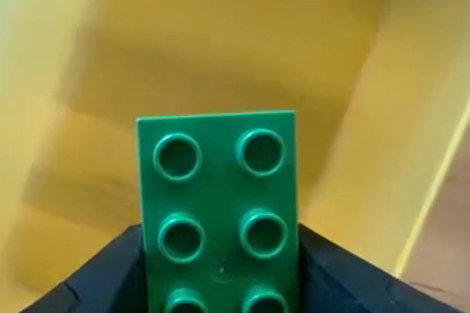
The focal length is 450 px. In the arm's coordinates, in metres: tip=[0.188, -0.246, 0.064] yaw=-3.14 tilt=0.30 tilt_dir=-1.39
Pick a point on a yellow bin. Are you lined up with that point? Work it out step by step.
Yellow bin: pixel (334, 18)
Where the gripper would land: (218, 242)
Offset right in the picture ≈ 0.047 m
Offset up in the picture ≈ 0.072 m
Picture right, in the arm's axes = (cos(yaw), sin(yaw)) = (cos(-3.14), sin(-3.14)) = (-1.000, -0.002)
Picture up, in the arm's axes = (-sin(yaw), cos(yaw)) = (0.002, -1.000)
Move = offset right × picture right + offset up × picture up = 0.047 × (-1.000, -0.002) + 0.072 × (0.002, -1.000) = (-0.047, -0.072) m
Target = tip + move = (0.188, -0.246) + (-0.047, -0.072) = (0.141, -0.318) m
Length of the move = √((-0.047)² + (-0.072)²) = 0.086 m
Lined up (within 0.02 m)? 0.086 ≥ 0.02, so no
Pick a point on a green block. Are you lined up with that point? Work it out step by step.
Green block: pixel (217, 159)
Where the gripper would land: (218, 242)
Offset right in the picture ≈ -0.001 m
Offset up in the picture ≈ 0.021 m
Picture right, in the arm's axes = (cos(yaw), sin(yaw)) = (cos(-3.14), sin(-3.14)) = (-1.000, -0.002)
Picture up, in the arm's axes = (-sin(yaw), cos(yaw)) = (0.002, -1.000)
Move = offset right × picture right + offset up × picture up = -0.001 × (-1.000, -0.002) + 0.021 × (0.002, -1.000) = (0.001, -0.021) m
Target = tip + move = (0.188, -0.246) + (0.001, -0.021) = (0.189, -0.267) m
Length of the move = √(0.001² + (-0.021)²) = 0.021 m
Lined up (within 0.02 m)? 0.021 ≥ 0.02, so no
